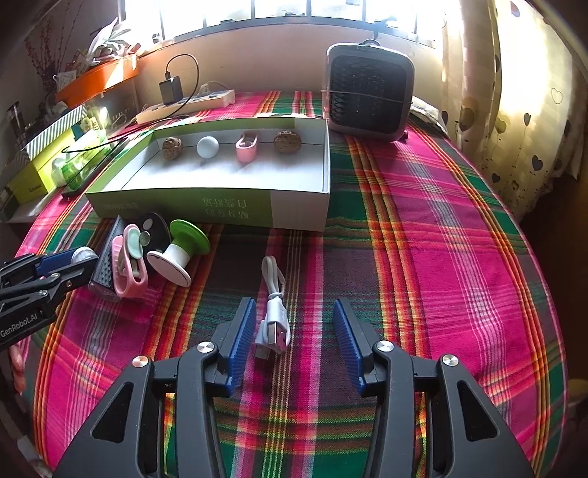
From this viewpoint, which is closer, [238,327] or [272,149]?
[238,327]

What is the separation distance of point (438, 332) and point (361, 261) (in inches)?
2.85

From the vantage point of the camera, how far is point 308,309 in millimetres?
128

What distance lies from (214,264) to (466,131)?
467mm

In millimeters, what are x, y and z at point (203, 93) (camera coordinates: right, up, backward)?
(-202, 347, -396)

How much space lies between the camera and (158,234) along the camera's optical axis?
0.455 ft

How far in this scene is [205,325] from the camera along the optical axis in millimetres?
121

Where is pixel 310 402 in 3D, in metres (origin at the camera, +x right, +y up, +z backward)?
(0.009, -0.079, -0.094)

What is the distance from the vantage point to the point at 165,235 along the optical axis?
0.14 meters

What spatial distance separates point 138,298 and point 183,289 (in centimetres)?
3.7

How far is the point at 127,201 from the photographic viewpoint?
15.8cm

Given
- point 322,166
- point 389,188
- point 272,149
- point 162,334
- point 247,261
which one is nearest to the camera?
point 162,334

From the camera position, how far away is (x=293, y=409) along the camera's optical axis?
92mm

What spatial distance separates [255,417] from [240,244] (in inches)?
4.49

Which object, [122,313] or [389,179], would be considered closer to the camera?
[122,313]

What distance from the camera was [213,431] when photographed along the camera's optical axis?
0.04 meters

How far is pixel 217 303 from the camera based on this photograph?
0.13 metres

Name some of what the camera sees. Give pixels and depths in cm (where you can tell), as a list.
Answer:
- cardboard box (217, 206): 15.4 cm
- green-topped spool (180, 246): 13.0 cm
- pink clip (126, 263): 11.7 cm
- coiled white cable (273, 302)
- plaid cloth (422, 235): 16.3 cm
